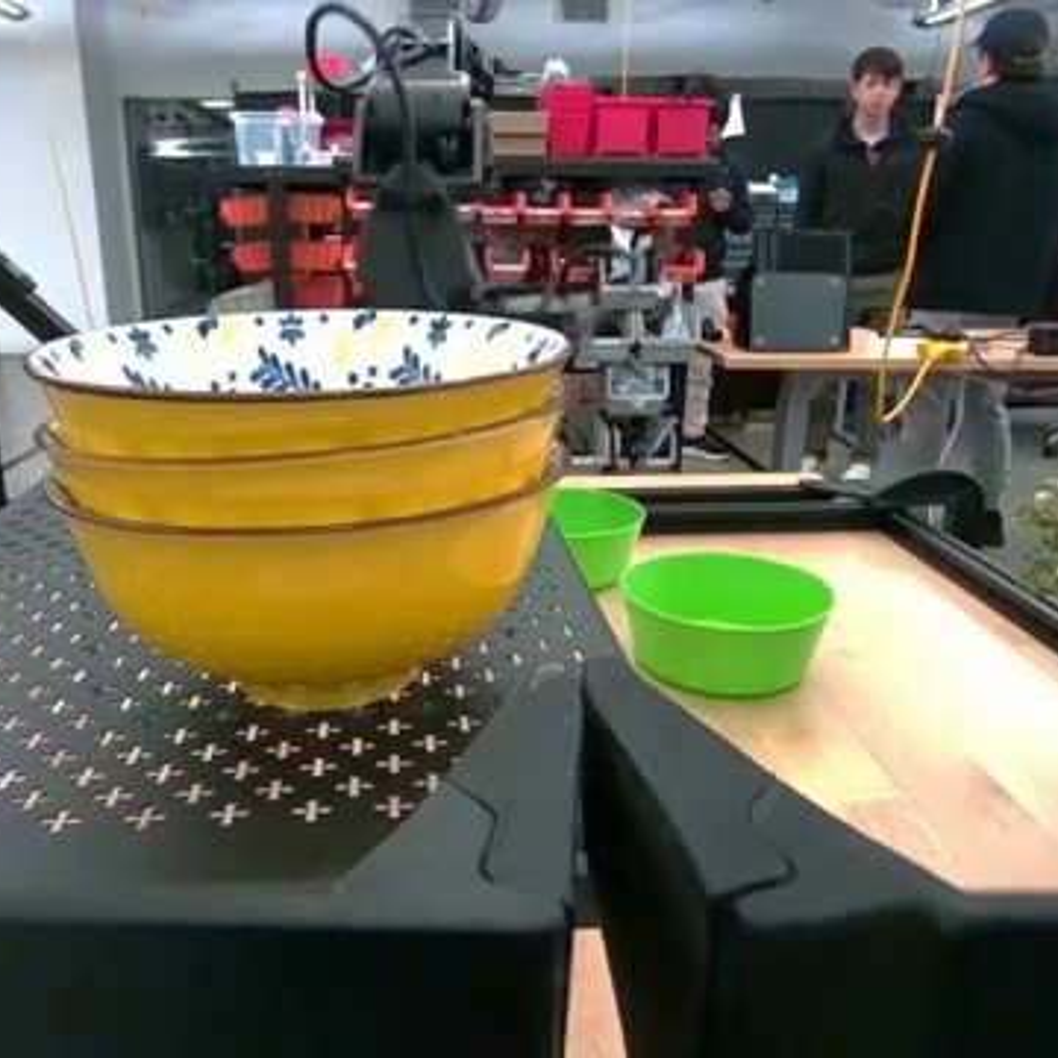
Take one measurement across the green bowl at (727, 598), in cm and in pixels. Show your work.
True span ≈ 10.6 cm
Edge pixels: (630, 624), (824, 624)
Span in the image = 824 - 630 = 194 px
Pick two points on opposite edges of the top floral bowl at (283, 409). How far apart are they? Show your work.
True span ≈ 10.0 cm
Edge pixels: (49, 394), (560, 369)
Span in the image = sqrt((560 - 49)^2 + (394 - 369)^2) = 512 px
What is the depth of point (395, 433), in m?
0.175
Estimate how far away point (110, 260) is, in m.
4.605
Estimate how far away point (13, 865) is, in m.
0.175
